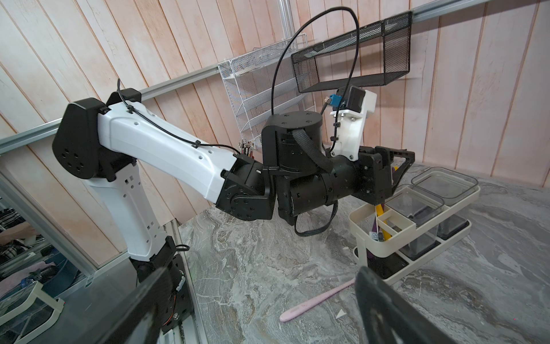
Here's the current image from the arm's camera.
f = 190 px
how far the pink toothbrush from gripper fingers
34.7 centimeters
